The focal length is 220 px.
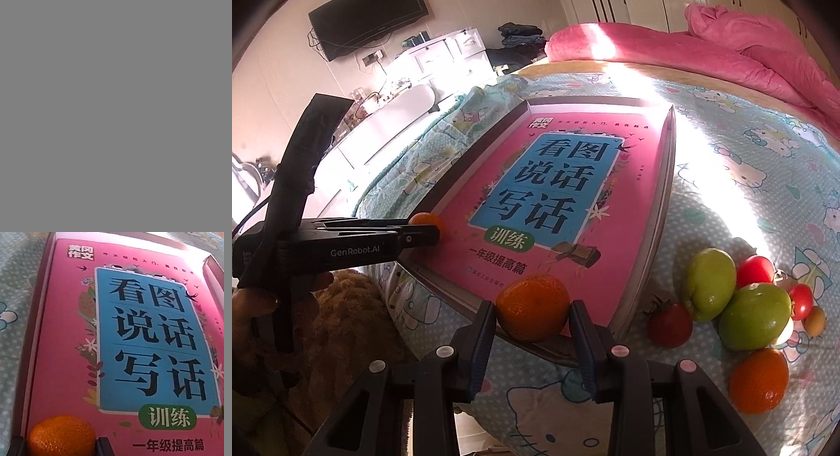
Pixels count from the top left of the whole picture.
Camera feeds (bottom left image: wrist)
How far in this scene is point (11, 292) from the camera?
0.646ft

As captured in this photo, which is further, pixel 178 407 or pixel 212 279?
pixel 212 279

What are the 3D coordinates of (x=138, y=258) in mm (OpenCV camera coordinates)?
(38, -113, 279)

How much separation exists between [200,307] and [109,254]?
12.7 centimetres

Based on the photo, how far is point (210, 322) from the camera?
0.798 feet

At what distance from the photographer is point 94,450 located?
0.351 ft

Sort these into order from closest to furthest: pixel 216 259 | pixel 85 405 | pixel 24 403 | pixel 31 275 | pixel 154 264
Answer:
1. pixel 24 403
2. pixel 85 405
3. pixel 31 275
4. pixel 154 264
5. pixel 216 259

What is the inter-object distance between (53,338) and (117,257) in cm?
15.2

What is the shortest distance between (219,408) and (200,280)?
186 millimetres

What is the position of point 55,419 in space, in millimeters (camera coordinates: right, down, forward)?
(-30, 40, 112)

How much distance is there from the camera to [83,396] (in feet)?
0.501

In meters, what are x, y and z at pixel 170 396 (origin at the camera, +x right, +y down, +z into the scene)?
(0.048, 0.040, 0.170)

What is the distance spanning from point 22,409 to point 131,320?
0.127m

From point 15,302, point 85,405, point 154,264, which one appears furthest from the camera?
point 154,264

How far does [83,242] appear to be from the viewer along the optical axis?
27.1 centimetres

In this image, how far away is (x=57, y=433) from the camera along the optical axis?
0.102 m

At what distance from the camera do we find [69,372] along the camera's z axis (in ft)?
0.527

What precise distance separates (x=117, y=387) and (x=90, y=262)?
156 mm

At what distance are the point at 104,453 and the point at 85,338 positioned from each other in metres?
0.105

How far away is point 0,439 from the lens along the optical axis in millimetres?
119

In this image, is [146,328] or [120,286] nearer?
[146,328]

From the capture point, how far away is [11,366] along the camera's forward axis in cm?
14.9

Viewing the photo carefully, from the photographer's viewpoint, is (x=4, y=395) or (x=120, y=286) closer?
(x=4, y=395)
